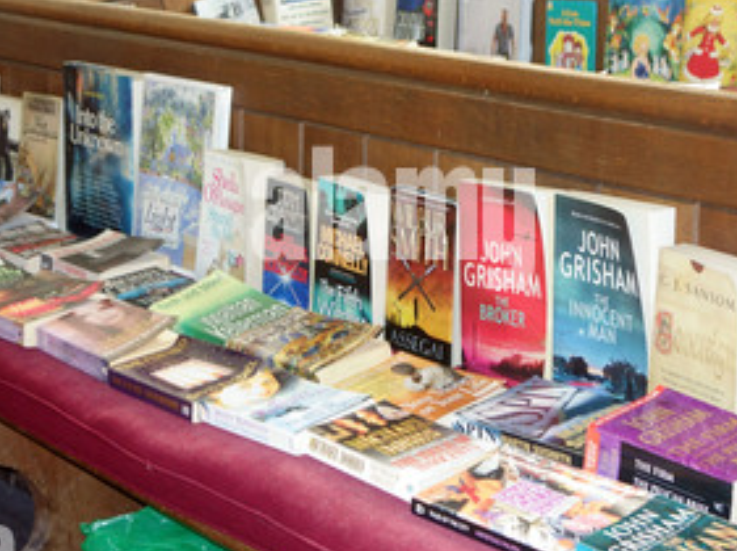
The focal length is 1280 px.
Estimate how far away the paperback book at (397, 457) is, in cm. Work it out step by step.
Edge pixels: (303, 440), (491, 449)
Physical span ≈ 25.9 cm
Apparent span = √((491 − 303)² + (449 − 440)²) = 188 px
Distance from the camera = focal length × physical span ÷ apparent span = 1280 × 25.9 ÷ 188 = 176.3 cm
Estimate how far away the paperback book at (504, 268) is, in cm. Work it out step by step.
Edge pixels: (505, 184), (500, 377)
Physical span ≈ 30.4 cm
Apparent span = √((505 − 500)² + (377 − 184)²) = 193 px
Distance from the camera = focal length × physical span ÷ apparent span = 1280 × 30.4 ÷ 193 = 201.6 cm
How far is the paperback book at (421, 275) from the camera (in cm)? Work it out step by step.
Edge pixels: (420, 187), (420, 356)
Physical span ≈ 28.2 cm
Apparent span = 356 − 187 = 169 px
Distance from the camera = focal length × physical span ÷ apparent span = 1280 × 28.2 ÷ 169 = 213.6 cm
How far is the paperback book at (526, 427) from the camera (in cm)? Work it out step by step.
Edge pixels: (449, 416), (583, 456)
Physical span ≈ 20.2 cm
Apparent span = √((583 − 449)² + (456 − 416)²) = 140 px
Distance from the camera = focal length × physical span ÷ apparent span = 1280 × 20.2 ÷ 140 = 184.7 cm
